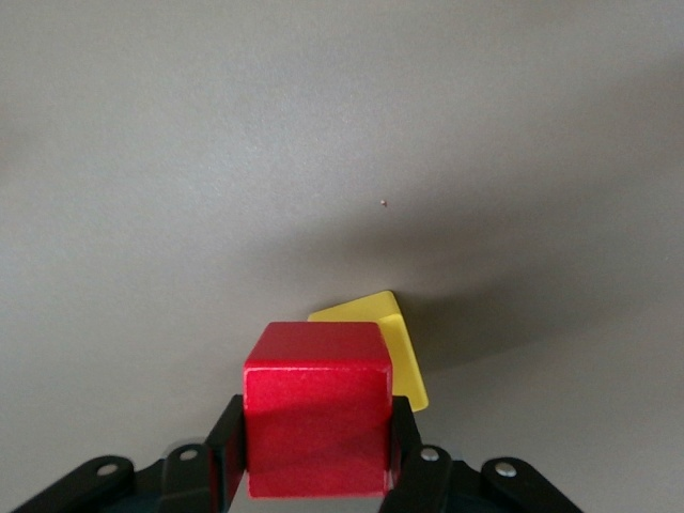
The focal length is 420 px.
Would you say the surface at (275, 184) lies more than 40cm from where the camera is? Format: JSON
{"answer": false}
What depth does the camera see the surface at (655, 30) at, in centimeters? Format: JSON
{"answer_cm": 21.2}
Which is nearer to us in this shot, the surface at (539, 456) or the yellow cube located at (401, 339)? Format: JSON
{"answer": "yellow cube located at (401, 339)"}
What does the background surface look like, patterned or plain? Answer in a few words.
Plain, with a tiny speck
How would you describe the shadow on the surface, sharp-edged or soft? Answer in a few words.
Mostly soft and blurred
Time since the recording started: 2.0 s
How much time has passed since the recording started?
2.0 s have passed since the recording started.
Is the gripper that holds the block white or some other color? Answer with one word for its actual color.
Black
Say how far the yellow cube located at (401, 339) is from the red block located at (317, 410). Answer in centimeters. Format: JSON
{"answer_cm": 6.5}
